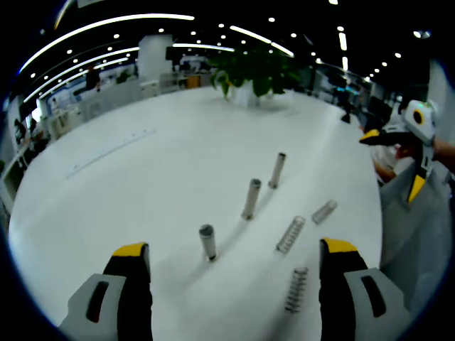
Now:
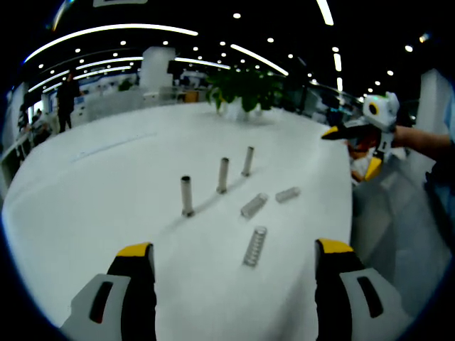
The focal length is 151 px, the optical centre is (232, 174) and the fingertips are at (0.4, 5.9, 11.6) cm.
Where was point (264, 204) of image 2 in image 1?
[300, 229]
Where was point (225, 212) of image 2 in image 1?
[255, 244]
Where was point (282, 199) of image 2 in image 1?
[319, 219]
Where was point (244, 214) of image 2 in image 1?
[280, 249]
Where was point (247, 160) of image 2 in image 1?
[276, 170]
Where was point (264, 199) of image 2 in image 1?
[300, 223]
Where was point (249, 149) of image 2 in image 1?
[280, 156]
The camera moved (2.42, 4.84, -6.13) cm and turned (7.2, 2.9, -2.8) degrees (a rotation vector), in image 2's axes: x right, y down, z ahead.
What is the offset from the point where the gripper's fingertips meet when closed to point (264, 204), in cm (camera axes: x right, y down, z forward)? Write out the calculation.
Same point in image 1: (300, 229)
Lens distortion: too large to triangulate
Depth by eye ~ 22.8 cm
Right of the camera ~ 5.0 cm
Down from the camera ~ 4.7 cm
From the fingertips = (right, down, depth) - fingertips = (5.0, 4.7, 22.8) - (0.4, 5.9, 11.6) = (4.6, -1.2, 11.2) cm
Would closing now pinch that exact spot? no
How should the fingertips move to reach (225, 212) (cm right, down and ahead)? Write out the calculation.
Same point in image 1: (255, 244)
Lens distortion: too large to triangulate
Depth by eye ~ 20.7 cm
Right of the camera = (x - centre x) * depth / focal length = (225 - 232) * 20.7 / 151 = -1.0 cm
Down from the camera = (y - centre y) * depth / focal length = (212 - 174) * 20.7 / 151 = 5.2 cm
From the fingertips = (right, down, depth) - fingertips = (-1.0, 5.2, 20.7) - (0.4, 5.9, 11.6) = (-1.4, -0.7, 9.1) cm
Would closing now pinch that exact spot? no
